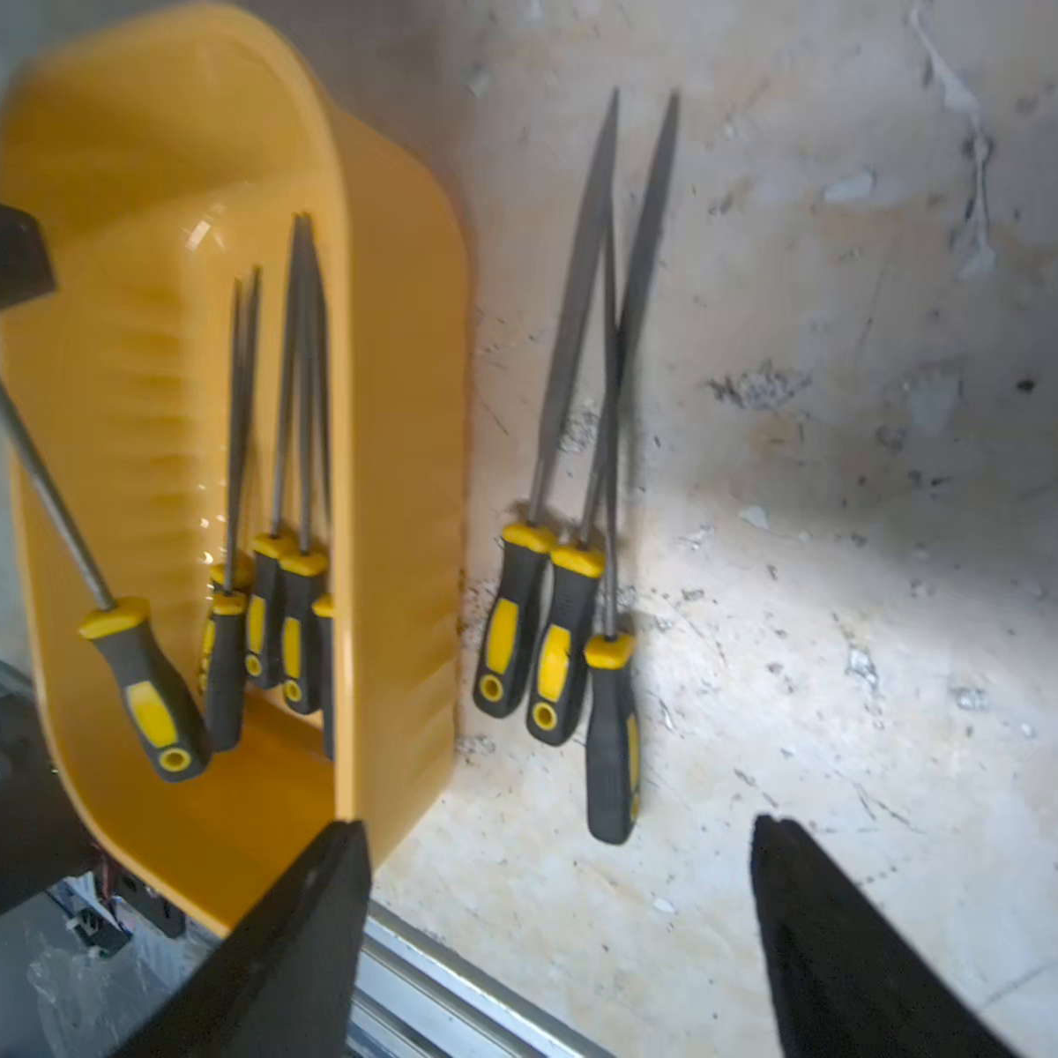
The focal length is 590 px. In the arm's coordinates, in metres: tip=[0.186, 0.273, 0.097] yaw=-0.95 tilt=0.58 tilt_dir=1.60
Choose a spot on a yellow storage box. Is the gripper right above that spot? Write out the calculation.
Yellow storage box: pixel (173, 134)
Where the gripper would land: (701, 666)
Offset right in the picture ~ -0.168 m
Offset up in the picture ~ 0.151 m
Picture right, in the arm's axes = (cos(yaw), sin(yaw)) = (cos(-0.95), sin(-0.95)) = (0.582, -0.813)
Picture up, in the arm's axes = (-sin(yaw), cos(yaw)) = (0.813, 0.582)
Move = offset right * picture right + offset up * picture up = -0.168 * (0.582, -0.813) + 0.151 * (0.813, 0.582) = (0.025, 0.224) m
Goal = tip + move = (0.186, 0.273) + (0.025, 0.224) = (0.211, 0.497) m
Distance to move = sqrt(0.025**2 + 0.224**2) = 0.225 m
Lined up (within 0.02 m)? 0.225 >= 0.02, so no
